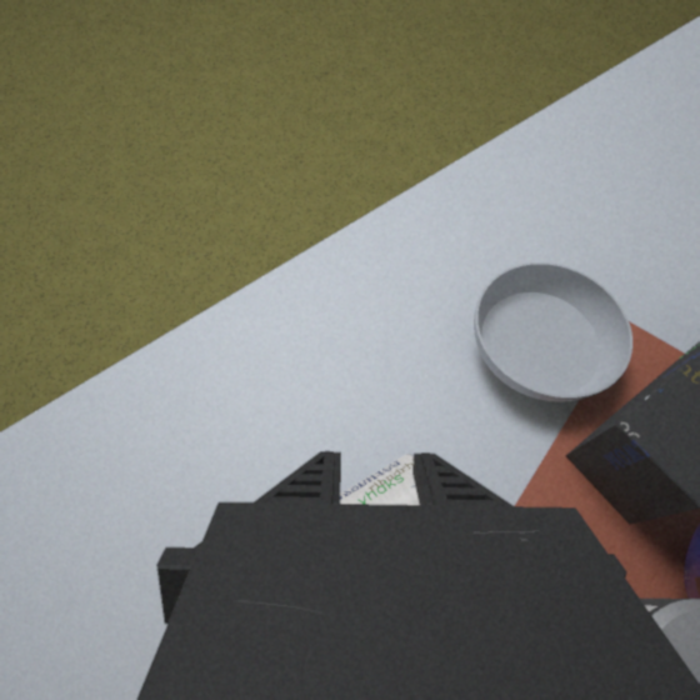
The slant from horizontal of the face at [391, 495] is 23 degrees.
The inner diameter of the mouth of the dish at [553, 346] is 4 inches.
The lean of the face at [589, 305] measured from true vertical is 29 degrees.
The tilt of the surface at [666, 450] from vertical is 90 degrees.
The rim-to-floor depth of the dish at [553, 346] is 1 inch.
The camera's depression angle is 64 degrees.
